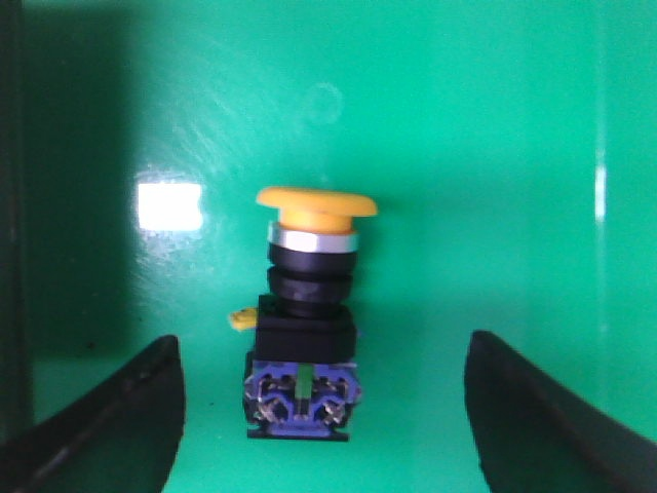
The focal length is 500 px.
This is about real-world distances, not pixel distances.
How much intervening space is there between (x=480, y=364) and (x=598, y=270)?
14.0 centimetres

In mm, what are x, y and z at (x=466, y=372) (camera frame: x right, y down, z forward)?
(29, 28, 105)

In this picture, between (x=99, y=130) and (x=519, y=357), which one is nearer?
(x=519, y=357)

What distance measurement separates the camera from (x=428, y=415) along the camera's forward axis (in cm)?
19.9

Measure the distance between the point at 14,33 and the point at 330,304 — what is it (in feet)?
0.37

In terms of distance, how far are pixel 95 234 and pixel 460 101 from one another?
0.472ft

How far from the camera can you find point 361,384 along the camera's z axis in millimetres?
194

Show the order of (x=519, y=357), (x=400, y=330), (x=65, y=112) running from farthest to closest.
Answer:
(x=400, y=330)
(x=65, y=112)
(x=519, y=357)

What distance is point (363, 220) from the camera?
7.58 inches

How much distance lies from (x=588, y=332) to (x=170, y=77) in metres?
0.19

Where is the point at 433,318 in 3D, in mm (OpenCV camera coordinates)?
(43, 33, 198)

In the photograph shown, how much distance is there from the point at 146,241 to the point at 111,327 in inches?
1.27

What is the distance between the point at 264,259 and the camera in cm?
18.8

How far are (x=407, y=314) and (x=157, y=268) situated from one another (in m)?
0.10

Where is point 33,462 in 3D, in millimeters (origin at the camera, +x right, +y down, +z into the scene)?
(-40, 31, 70)

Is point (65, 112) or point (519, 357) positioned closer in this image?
point (519, 357)

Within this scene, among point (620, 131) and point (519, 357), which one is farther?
point (620, 131)

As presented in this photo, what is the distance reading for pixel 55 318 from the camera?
0.578 feet

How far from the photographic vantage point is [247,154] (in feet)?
0.61

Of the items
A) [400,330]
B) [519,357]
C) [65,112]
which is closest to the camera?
[519,357]

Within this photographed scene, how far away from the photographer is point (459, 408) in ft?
0.66

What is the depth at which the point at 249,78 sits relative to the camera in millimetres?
186

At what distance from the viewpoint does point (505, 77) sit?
20.0 centimetres
